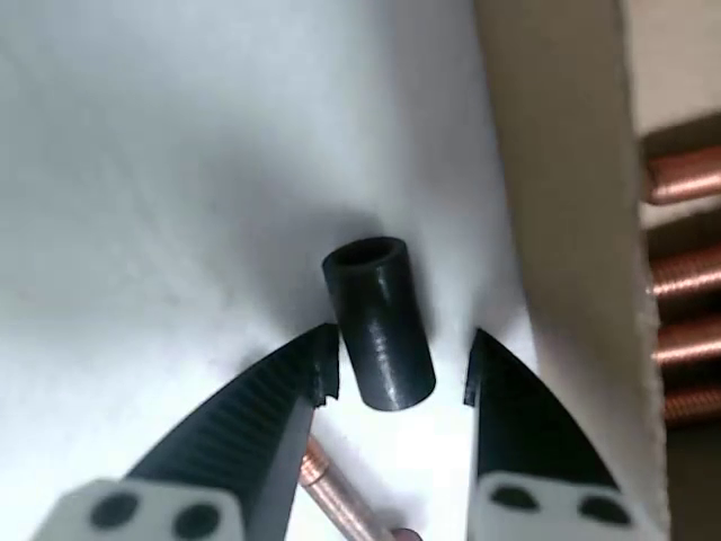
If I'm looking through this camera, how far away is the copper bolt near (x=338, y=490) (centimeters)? 14 centimeters
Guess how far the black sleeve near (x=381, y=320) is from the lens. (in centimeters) 12 centimeters
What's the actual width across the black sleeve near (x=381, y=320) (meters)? 0.02 meters
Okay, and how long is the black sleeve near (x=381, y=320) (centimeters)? 4 centimeters
